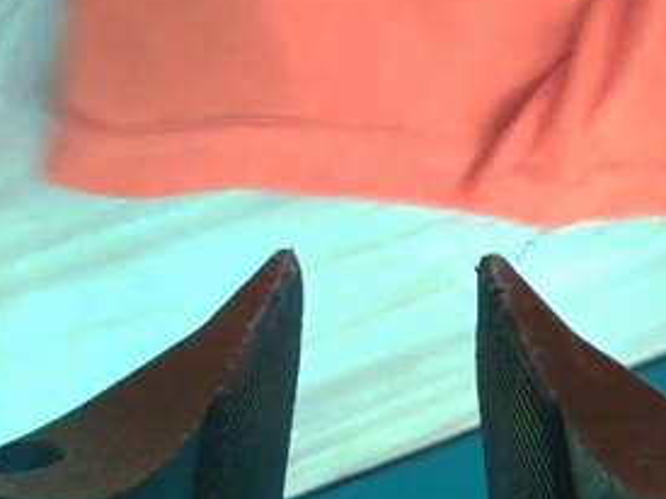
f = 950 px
Query: Farther one, point (379,30) or point (594,335)?
Result: point (594,335)
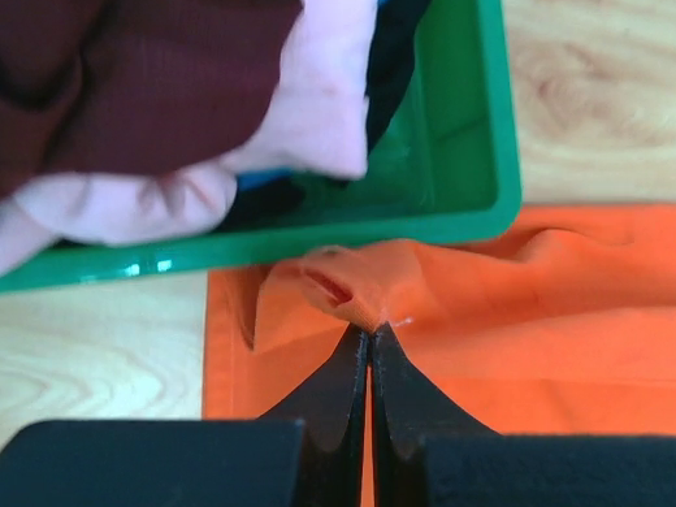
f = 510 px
Query: Farther one, point (99,187) or point (515,316)?
Result: point (515,316)
